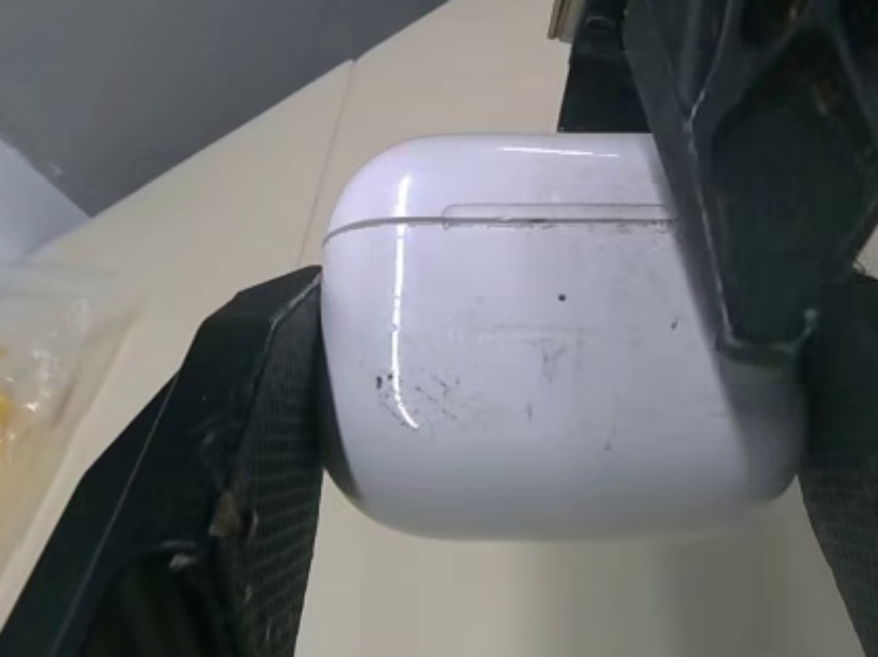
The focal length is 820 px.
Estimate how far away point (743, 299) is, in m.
0.073
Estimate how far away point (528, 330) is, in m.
0.079
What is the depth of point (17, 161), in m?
0.878
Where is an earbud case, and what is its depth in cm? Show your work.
Pixel: (549, 343)
Endpoints: (559, 134), (567, 538)
Apparent size = sqrt((567 - 559)**2 + (538 - 134)**2) = 404 px
Real size ~ 4.1 cm
Distance = focal length * real size / apparent size = 820 * 4.1 / 404 = 8.3 cm
